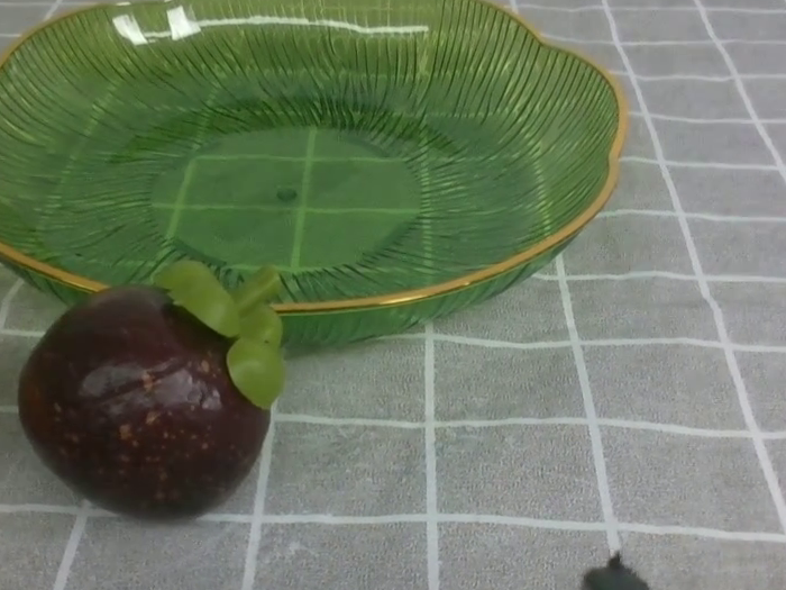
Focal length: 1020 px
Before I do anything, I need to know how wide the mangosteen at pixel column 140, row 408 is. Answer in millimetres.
64 mm wide.
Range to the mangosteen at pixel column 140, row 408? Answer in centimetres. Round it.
The camera is 25 cm from the mangosteen at pixel column 140, row 408.
